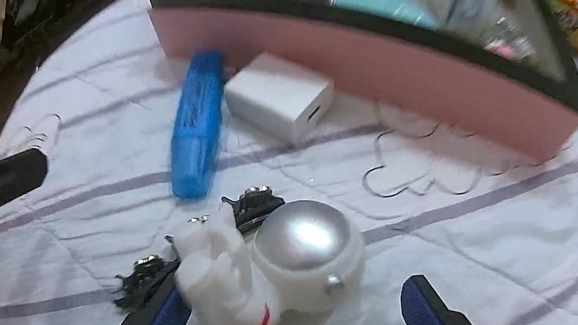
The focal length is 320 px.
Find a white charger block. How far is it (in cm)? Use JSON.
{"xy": [280, 99], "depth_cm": 16.2}
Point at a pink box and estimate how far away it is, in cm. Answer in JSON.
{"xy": [353, 67], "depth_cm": 17.0}
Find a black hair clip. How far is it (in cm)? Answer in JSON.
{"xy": [249, 204], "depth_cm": 14.7}
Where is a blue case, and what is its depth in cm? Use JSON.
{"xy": [196, 120], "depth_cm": 16.6}
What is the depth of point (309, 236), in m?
0.113
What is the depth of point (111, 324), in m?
0.127
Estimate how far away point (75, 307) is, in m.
0.129
